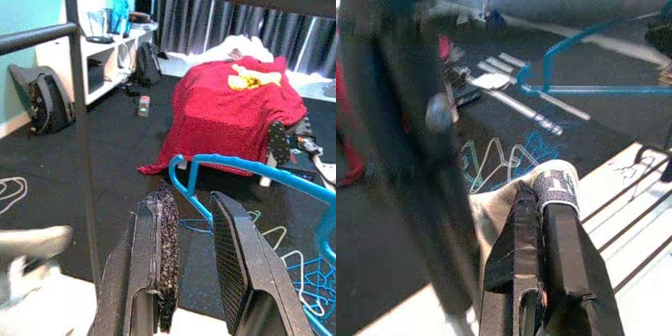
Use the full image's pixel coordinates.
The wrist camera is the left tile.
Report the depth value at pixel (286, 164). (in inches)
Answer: 61.3
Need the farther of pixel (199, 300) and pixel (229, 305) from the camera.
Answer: pixel (199, 300)
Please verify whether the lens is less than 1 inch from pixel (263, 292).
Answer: No.
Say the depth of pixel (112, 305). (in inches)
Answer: 2.5
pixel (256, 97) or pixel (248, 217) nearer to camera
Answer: pixel (248, 217)
